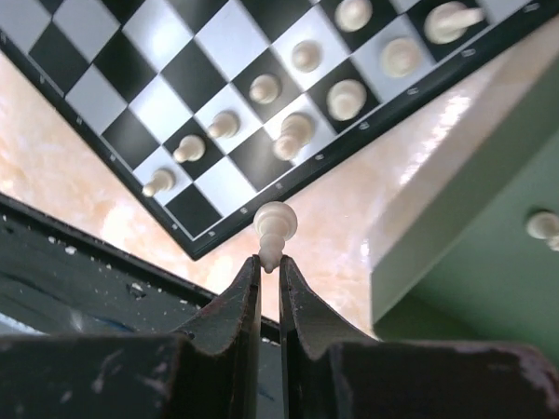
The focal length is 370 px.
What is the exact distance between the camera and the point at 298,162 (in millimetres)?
227

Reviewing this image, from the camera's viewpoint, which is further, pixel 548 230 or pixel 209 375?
pixel 548 230

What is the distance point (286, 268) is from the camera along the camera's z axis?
12.4 centimetres

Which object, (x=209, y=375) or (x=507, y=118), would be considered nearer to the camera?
(x=209, y=375)

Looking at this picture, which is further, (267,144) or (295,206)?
(295,206)

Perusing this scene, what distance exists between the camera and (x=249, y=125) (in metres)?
0.223

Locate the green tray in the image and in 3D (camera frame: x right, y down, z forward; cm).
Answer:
(505, 267), at (15.4, 4.0, 24.5)

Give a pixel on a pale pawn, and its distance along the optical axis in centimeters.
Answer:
[275, 228], 16.3 centimeters

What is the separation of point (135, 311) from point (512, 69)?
0.333 metres

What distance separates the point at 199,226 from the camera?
0.260 metres

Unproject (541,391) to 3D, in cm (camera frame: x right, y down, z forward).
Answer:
(2.3, 1.6, 3.1)

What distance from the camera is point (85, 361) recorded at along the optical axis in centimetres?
3.2

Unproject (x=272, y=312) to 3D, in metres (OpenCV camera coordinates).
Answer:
(-0.006, 0.086, 0.303)

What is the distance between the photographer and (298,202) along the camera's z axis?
25.6 centimetres

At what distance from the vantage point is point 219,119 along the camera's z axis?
8.57 inches

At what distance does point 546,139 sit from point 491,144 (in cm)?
4.7

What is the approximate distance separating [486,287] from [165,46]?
0.864 feet

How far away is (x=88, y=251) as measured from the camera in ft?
1.019

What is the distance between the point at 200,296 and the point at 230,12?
21.7cm
